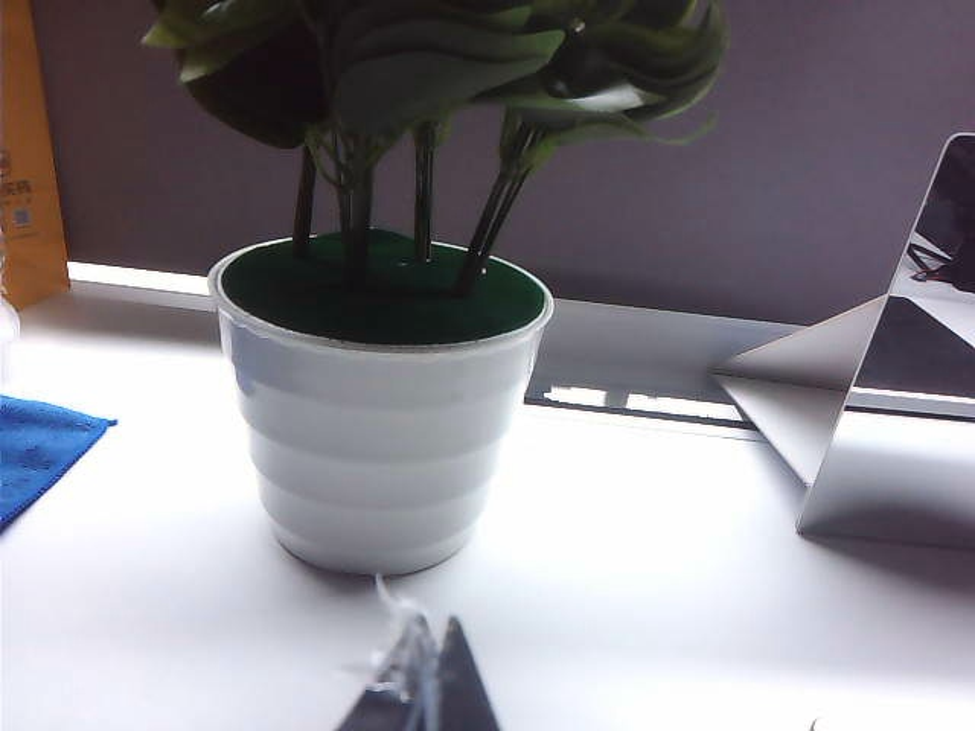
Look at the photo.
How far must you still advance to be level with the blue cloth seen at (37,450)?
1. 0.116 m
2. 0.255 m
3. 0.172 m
2.

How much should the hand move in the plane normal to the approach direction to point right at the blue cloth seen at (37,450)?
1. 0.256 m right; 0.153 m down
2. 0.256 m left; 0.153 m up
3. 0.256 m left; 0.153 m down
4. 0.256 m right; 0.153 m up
3.

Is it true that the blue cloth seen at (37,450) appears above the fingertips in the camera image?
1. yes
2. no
1.

